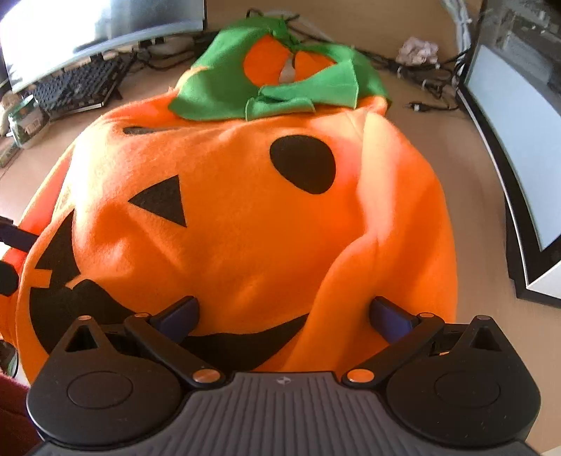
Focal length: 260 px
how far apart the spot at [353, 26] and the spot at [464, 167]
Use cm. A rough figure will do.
31
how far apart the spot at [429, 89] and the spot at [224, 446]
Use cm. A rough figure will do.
46
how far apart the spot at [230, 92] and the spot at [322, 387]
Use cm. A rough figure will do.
26
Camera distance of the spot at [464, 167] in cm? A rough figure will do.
23
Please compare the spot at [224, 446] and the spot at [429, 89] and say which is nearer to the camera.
spot at [224, 446]
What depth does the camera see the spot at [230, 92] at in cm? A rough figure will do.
23
